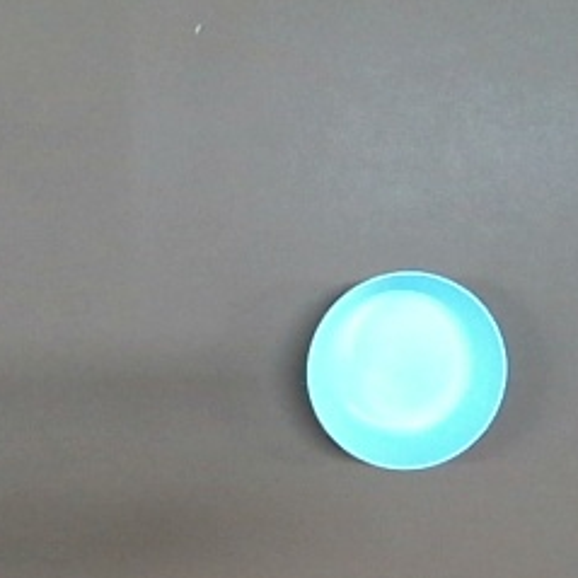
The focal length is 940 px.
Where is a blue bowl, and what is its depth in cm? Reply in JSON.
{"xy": [407, 354], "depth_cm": 59.8}
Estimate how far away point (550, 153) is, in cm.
58.2
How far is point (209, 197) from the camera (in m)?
0.59
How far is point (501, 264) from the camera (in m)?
0.59
